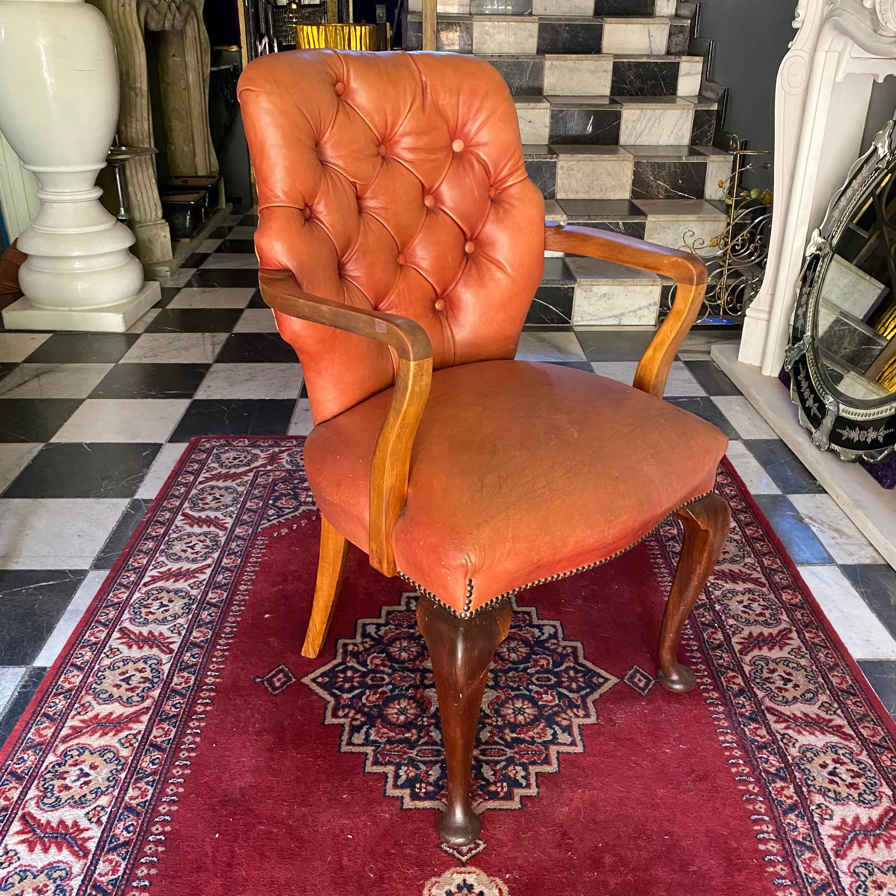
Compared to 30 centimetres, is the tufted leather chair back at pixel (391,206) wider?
yes
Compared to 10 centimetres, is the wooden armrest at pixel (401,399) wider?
no
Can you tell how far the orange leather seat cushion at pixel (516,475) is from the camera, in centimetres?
176.1
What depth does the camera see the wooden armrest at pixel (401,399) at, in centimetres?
171.0
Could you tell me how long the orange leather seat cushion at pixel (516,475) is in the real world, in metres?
0.549
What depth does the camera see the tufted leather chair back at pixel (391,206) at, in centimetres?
203.5
